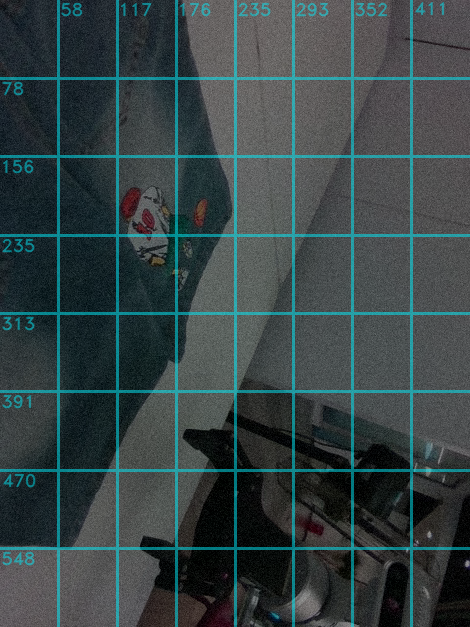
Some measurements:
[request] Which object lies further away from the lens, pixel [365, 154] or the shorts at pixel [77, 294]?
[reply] pixel [365, 154]
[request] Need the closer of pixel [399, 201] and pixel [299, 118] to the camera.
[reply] pixel [299, 118]
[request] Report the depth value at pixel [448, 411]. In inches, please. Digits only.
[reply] 35.9
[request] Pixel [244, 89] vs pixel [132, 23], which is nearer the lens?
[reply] pixel [132, 23]
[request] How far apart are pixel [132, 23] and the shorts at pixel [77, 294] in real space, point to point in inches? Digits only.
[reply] 6.6
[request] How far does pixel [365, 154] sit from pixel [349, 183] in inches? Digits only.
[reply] 2.9
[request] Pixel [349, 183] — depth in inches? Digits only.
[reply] 44.3
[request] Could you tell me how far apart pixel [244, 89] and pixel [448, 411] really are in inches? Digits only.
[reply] 23.0
